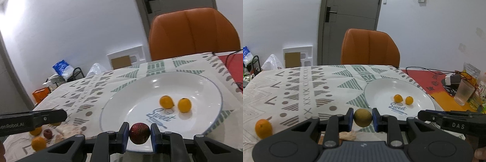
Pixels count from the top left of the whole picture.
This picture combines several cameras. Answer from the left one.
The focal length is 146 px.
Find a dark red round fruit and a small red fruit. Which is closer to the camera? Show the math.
Dark red round fruit: pixel (139, 133), depth ≈ 11.9 cm
Small red fruit: pixel (47, 133), depth ≈ 28.4 cm
Compare the depths: 11.9 < 28.4
Answer: dark red round fruit
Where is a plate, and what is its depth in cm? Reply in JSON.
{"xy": [117, 110], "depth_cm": 27.7}
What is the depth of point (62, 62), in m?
1.856
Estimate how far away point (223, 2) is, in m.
1.081
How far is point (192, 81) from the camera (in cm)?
27.4
